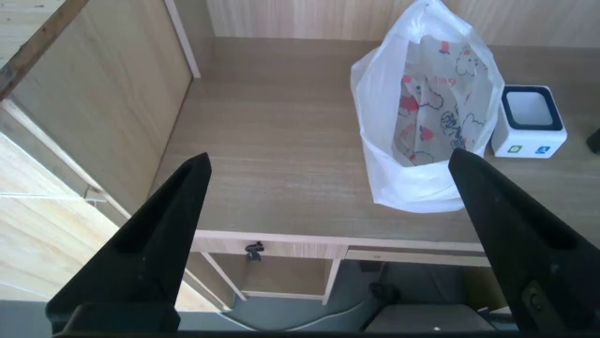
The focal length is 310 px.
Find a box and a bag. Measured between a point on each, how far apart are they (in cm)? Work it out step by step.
Box: at (530, 131), depth: about 46.8 cm
Bag: at (427, 83), depth: about 58.1 cm
Offset across the image: about 15.1 cm
Depth offset = 58.1 - 46.8 = 11.3 cm
Distance = sqrt(offset across the image^2 + depth offset^2) = sqrt(15.1^2 + 11.3^2) = 18.9 cm
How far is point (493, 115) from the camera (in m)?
0.416
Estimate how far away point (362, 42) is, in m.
0.677
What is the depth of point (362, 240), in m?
0.435
